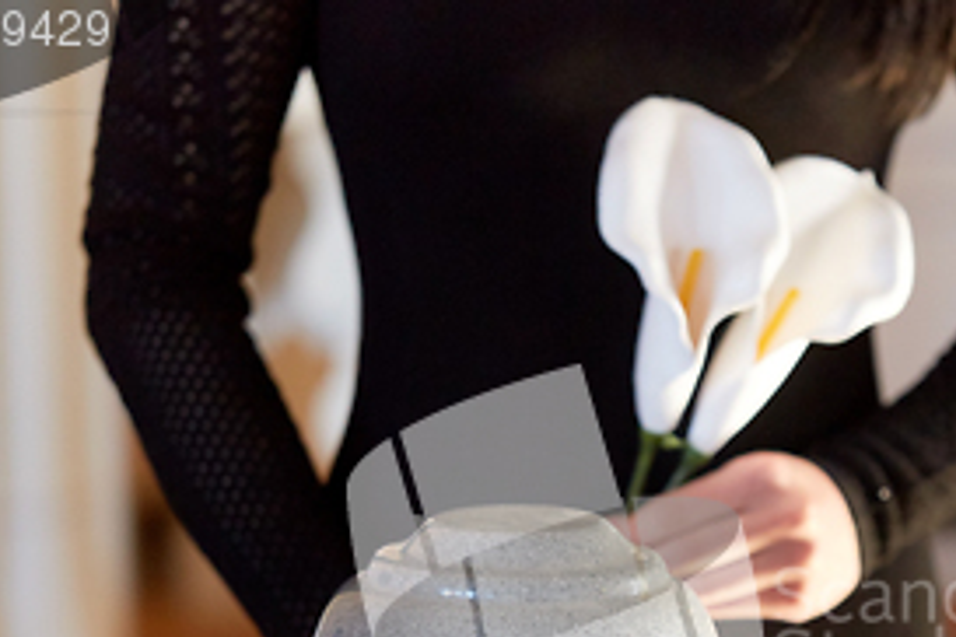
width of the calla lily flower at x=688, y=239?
0.09 metres.
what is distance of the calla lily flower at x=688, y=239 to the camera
1.35 metres.
